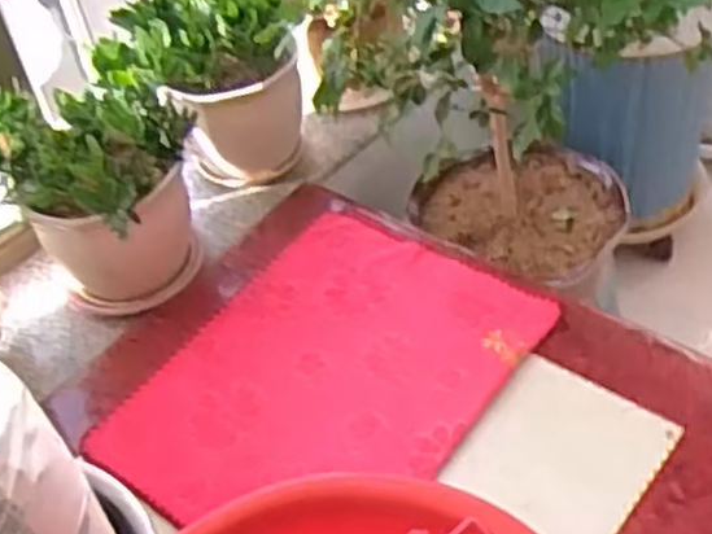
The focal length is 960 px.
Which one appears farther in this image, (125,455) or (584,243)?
(584,243)

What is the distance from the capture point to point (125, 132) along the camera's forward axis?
3.831 feet

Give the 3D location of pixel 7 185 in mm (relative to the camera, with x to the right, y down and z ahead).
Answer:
(-410, -95, 1142)

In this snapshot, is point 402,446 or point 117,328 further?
point 117,328

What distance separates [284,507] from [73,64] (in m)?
0.836

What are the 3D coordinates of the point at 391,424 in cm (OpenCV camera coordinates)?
(4.0, 17.9, 108.4)

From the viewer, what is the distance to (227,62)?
1353 mm

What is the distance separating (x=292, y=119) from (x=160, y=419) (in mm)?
522

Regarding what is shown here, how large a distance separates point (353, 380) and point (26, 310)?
1.551 ft

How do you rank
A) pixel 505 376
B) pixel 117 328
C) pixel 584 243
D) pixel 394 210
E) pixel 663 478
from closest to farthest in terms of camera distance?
pixel 663 478
pixel 505 376
pixel 117 328
pixel 584 243
pixel 394 210

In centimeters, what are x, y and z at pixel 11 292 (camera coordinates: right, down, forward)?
(-45.5, 3.4, 127.5)

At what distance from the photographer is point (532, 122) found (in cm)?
103.0

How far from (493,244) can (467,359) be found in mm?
337

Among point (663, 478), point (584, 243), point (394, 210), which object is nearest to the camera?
point (663, 478)

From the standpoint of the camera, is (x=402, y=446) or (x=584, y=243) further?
(x=584, y=243)

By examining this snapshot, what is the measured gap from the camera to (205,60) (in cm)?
129.3

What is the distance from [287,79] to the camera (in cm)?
139.3

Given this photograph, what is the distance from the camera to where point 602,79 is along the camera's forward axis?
1565 mm

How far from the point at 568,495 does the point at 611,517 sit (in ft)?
0.159

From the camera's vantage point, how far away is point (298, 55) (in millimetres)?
1396

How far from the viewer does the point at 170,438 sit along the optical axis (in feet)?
3.536

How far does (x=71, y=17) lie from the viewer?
140.3cm

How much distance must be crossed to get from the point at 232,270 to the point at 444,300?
15.16 inches
